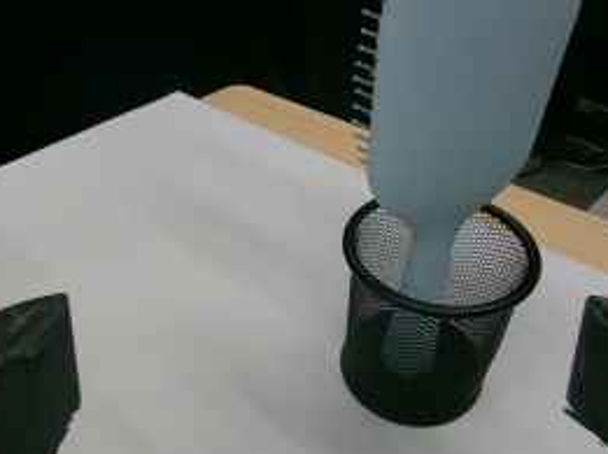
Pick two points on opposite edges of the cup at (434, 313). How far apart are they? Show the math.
Real span ~ 7.5 cm
Edge pixels: (349, 312), (509, 315)
Apparent span = sqrt((509 - 349)**2 + (315 - 312)**2) = 160 px
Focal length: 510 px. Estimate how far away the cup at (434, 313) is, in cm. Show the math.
Distance = focal length * real span / apparent span = 510 * 7.5 / 160 = 23.9 cm
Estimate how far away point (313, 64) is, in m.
1.548
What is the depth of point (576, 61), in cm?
136.8
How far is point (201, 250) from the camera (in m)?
0.393
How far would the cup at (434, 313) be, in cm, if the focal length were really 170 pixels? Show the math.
Distance = focal length * real span / apparent span = 170 * 7.5 / 160 = 8.0 cm
